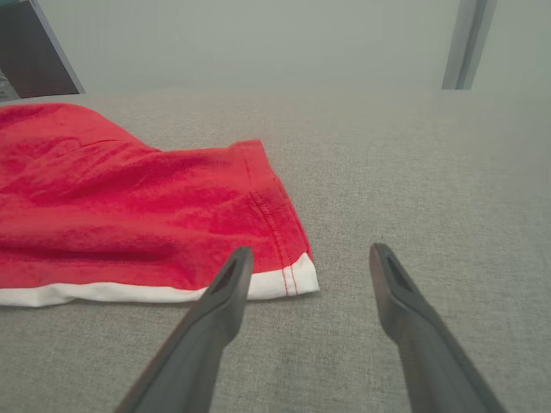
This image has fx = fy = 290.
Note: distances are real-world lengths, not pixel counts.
* **straight-line distance point (532, 149) to point (348, 97):** 20 cm
* **camera depth of point (532, 149):** 24 cm
* **farthest of point (180, 30) and point (543, 245):** Point (180, 30)
* **real distance point (543, 245) to point (180, 30):** 80 cm
* **depth reading for point (404, 153):** 24 cm
